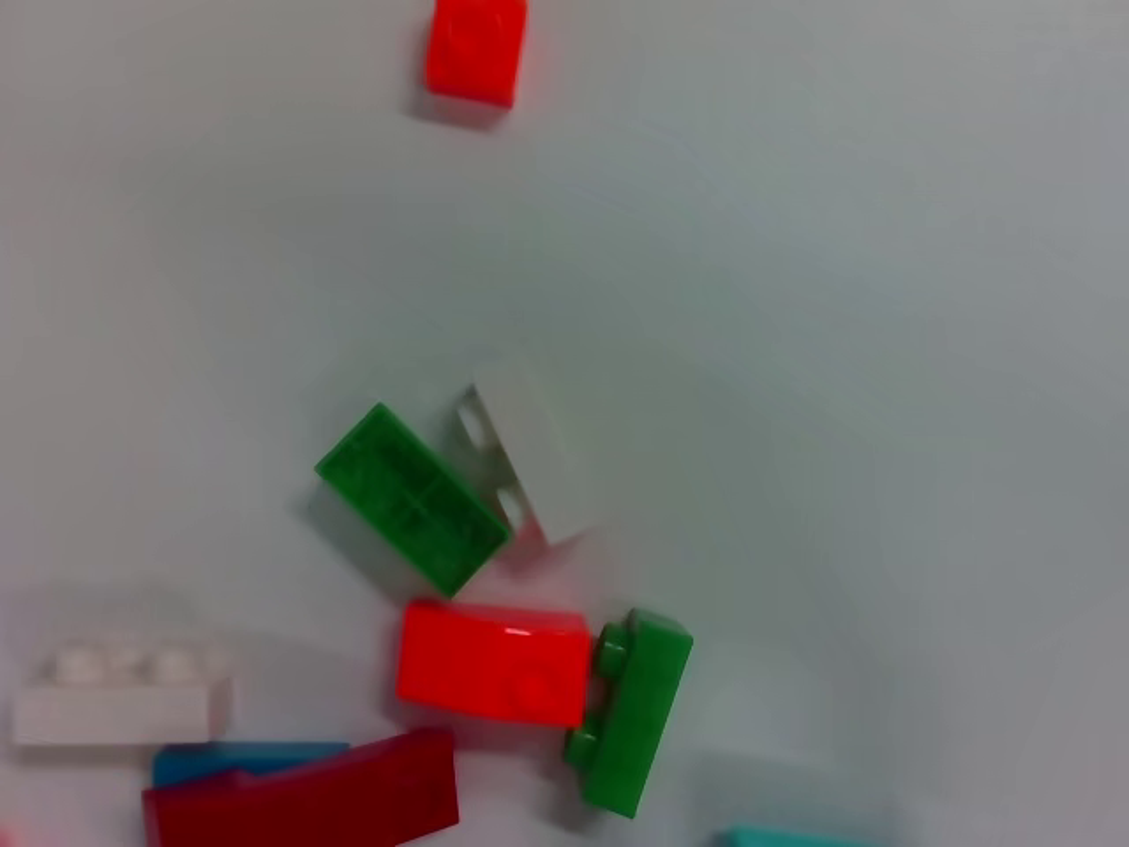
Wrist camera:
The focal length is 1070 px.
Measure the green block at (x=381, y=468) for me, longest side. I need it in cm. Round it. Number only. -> 3
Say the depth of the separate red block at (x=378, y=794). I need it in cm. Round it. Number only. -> 18
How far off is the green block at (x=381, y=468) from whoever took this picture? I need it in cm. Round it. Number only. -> 18
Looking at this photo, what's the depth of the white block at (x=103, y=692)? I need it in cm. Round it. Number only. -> 18
